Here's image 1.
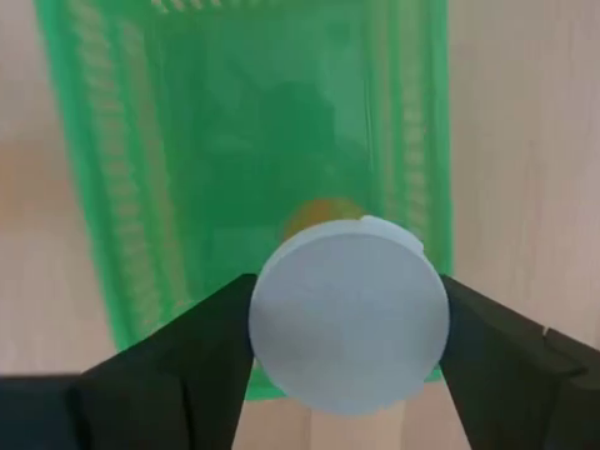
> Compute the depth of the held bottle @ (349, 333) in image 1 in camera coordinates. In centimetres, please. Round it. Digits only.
9
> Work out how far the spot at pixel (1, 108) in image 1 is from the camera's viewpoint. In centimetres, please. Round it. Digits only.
17
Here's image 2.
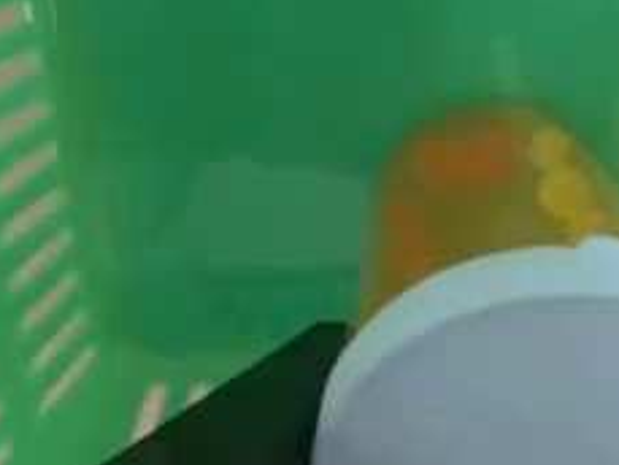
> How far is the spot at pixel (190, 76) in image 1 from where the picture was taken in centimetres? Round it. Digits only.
17
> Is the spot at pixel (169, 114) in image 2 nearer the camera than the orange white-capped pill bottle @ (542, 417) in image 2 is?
No
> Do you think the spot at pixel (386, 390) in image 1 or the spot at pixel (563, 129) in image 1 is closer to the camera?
spot at pixel (386, 390) in image 1
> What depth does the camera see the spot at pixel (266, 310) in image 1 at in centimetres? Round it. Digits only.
9
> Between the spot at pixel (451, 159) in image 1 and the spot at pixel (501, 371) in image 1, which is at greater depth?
spot at pixel (451, 159) in image 1
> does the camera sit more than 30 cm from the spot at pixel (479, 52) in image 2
No
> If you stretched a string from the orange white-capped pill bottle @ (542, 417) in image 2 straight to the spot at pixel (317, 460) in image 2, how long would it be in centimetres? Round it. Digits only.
2
